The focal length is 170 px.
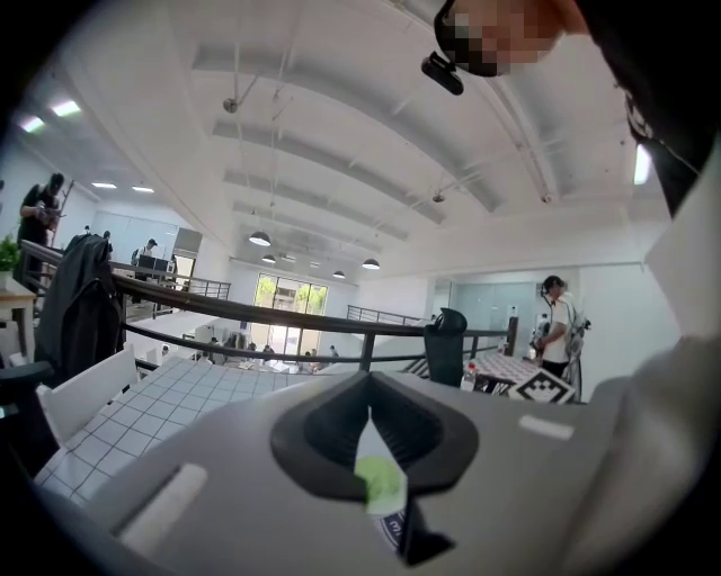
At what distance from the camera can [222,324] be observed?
15.776ft

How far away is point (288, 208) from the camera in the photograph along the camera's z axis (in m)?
4.305

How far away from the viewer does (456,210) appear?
3.549 meters

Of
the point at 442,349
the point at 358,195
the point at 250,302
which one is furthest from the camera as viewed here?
the point at 250,302

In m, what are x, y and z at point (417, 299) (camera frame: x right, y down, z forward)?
(1.529, 0.323, 4.685)

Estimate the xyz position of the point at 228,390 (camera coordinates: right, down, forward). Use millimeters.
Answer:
(-436, 332, 412)

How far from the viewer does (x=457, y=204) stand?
328.1 cm

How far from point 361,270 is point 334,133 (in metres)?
4.791

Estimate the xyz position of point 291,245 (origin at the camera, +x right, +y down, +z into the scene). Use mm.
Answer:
(-2617, -1553, 5791)

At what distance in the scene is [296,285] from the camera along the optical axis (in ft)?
19.314

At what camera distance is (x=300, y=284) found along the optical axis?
591.7 centimetres

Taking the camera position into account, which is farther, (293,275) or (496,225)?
(293,275)

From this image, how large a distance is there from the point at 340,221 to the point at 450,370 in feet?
15.385

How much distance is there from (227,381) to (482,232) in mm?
4553

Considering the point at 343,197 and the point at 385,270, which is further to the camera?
the point at 385,270

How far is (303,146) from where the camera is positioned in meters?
2.481

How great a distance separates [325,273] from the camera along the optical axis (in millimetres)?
6159

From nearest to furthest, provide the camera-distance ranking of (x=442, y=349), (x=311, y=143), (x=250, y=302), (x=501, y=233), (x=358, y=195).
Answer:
(x=442, y=349)
(x=311, y=143)
(x=501, y=233)
(x=358, y=195)
(x=250, y=302)

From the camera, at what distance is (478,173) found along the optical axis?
6.792 ft

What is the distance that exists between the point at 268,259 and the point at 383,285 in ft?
13.318

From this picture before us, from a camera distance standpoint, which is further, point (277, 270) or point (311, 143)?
point (277, 270)

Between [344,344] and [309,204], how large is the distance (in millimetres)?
4489

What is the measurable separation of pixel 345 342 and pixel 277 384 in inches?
209.47
